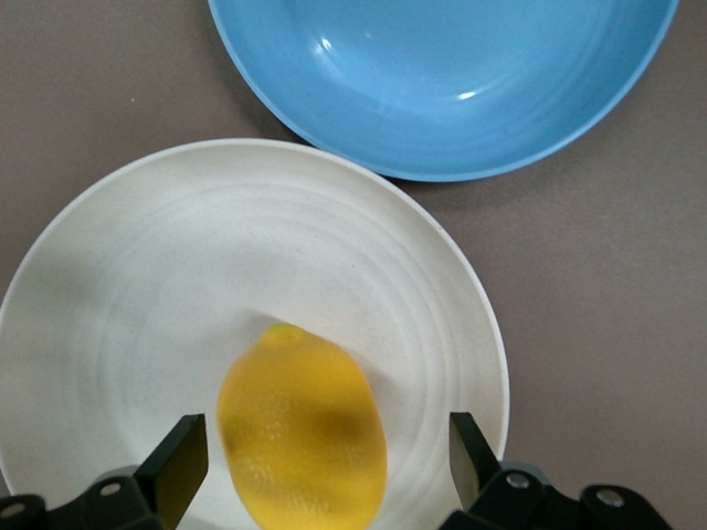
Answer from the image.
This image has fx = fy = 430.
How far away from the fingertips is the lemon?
1.7 cm
